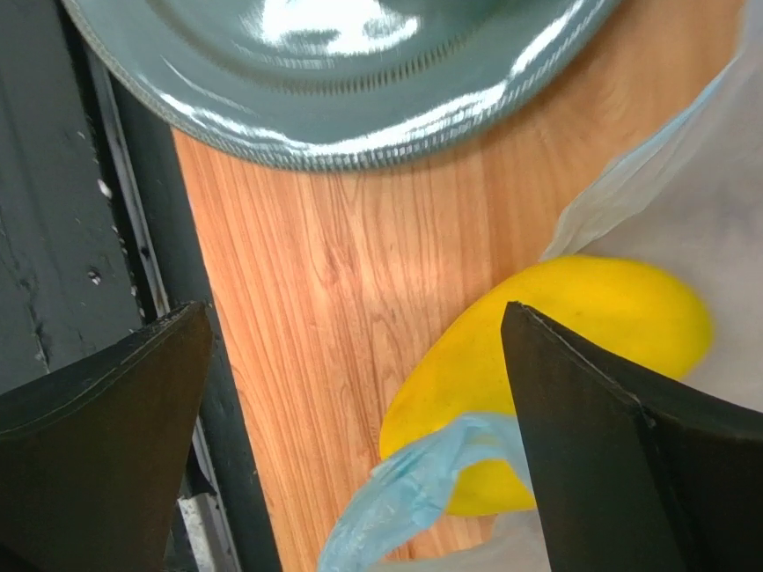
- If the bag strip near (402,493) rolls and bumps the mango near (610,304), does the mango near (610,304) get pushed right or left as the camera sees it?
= right
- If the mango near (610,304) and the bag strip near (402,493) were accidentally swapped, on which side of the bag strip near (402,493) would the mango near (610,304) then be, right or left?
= left
